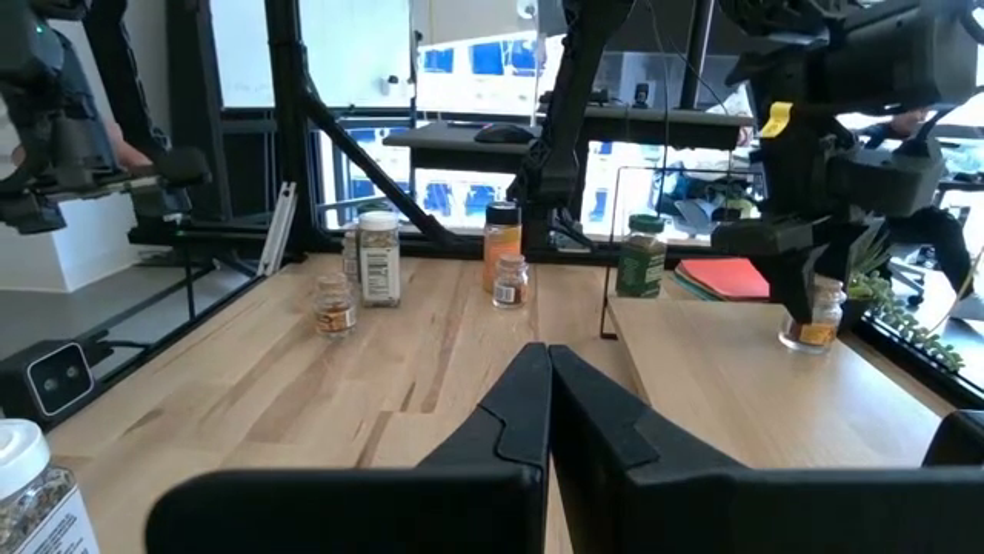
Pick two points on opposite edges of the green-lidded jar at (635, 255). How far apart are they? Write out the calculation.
Physical size: about 5.5 cm
Edge pixels: (619, 253), (665, 259)
Size in the image = sqrt((665 - 619)^2 + (259 - 253)^2) = 46 px
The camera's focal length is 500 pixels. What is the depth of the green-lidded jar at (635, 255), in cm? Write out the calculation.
Distance from the camera = focal length * physical size / size in the image = 500 * 5.5 / 46 = 59.8 cm
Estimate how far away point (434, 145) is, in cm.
106.5
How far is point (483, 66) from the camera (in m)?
3.095
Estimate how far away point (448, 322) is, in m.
0.560
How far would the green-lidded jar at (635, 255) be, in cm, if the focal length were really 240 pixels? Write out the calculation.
Distance from the camera = focal length * physical size / size in the image = 240 * 5.5 / 46 = 28.7 cm
